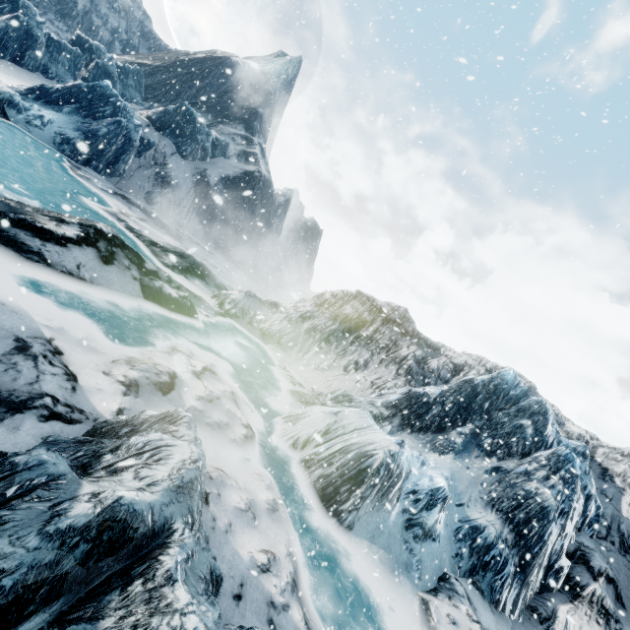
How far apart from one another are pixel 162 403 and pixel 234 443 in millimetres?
1373

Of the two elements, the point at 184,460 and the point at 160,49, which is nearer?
the point at 184,460

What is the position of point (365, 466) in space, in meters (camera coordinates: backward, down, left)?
(-5.88, 2.82, -0.95)

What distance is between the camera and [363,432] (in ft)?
22.8

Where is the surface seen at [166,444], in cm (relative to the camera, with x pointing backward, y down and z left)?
(-262, 108, 123)

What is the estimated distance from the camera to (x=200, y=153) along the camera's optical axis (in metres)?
32.8

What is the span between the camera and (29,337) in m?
4.04

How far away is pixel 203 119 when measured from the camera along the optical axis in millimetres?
33031

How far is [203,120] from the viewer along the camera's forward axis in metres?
33.0

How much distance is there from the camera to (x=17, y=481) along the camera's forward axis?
195cm

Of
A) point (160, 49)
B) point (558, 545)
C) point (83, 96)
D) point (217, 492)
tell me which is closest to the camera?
point (217, 492)

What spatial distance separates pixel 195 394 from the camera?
5.56m

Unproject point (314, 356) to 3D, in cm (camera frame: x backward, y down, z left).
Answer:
(-1379, 183, 2)

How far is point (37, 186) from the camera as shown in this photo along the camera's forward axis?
11.5m

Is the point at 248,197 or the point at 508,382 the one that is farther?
the point at 248,197

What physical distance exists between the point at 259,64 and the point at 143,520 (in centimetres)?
6769

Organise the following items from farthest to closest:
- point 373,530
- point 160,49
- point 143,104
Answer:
point 160,49 → point 143,104 → point 373,530

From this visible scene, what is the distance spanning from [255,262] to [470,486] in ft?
98.5

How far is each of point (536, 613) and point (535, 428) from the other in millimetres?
5416

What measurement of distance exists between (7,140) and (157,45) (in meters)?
84.0

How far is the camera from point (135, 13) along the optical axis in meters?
71.3

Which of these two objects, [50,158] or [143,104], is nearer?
[50,158]

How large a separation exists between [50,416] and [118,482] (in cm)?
156
